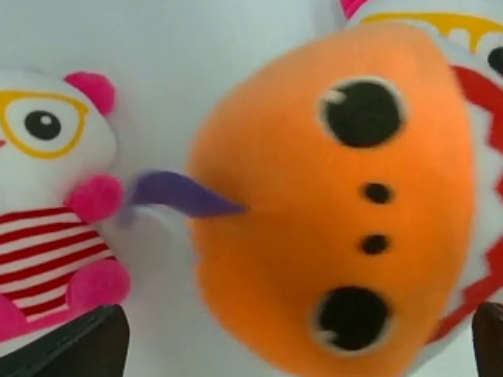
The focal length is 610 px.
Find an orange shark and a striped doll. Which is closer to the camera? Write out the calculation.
Orange shark: pixel (404, 187), depth ≈ 14.9 cm
Striped doll: pixel (16, 144), depth ≈ 38.5 cm
Compare the depths: 14.9 < 38.5
Closer: orange shark
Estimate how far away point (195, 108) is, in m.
0.463
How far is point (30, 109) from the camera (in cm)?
39.0
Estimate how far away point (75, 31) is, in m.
0.469
